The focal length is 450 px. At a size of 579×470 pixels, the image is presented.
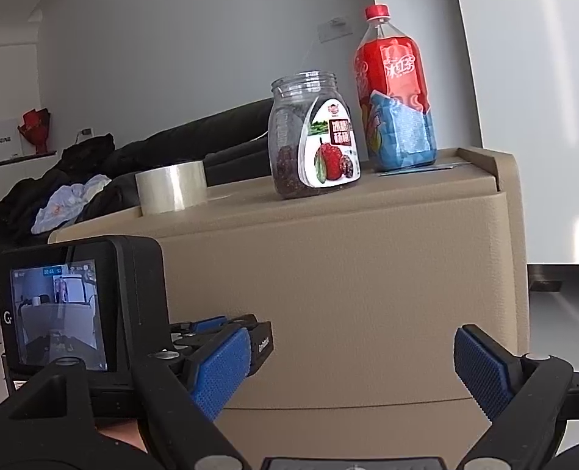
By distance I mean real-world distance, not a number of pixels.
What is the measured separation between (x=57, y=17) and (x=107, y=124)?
1464 millimetres

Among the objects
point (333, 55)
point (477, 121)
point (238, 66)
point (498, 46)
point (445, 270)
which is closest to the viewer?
point (445, 270)

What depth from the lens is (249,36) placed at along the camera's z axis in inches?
83.56

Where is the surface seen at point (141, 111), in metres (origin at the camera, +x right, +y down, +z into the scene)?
(-0.999, -0.810, 2.848)

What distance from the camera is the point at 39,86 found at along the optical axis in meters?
4.062

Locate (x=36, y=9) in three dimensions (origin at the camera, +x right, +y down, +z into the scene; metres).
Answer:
(-2.700, -2.277, 3.761)

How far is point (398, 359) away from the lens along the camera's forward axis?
328 millimetres

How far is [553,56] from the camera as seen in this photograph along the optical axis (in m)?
0.841

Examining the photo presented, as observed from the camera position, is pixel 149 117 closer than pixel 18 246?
No

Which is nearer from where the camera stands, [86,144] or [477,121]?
[477,121]

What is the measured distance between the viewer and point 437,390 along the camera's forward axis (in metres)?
0.324

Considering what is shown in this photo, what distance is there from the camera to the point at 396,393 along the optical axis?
334 millimetres

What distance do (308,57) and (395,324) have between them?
1.836m

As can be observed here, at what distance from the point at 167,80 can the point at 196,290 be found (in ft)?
8.313

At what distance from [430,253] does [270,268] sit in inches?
4.65

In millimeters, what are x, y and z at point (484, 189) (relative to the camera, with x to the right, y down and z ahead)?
(140, -33, 306)

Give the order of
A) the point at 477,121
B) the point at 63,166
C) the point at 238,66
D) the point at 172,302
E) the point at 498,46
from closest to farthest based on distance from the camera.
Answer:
1. the point at 172,302
2. the point at 498,46
3. the point at 477,121
4. the point at 238,66
5. the point at 63,166

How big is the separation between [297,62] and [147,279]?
1.976 metres

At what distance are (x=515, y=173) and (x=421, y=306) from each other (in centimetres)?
11.8

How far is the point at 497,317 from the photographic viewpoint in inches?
11.77

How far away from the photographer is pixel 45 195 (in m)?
2.069

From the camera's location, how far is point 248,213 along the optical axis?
359 mm

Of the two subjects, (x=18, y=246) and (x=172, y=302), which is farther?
(x=18, y=246)
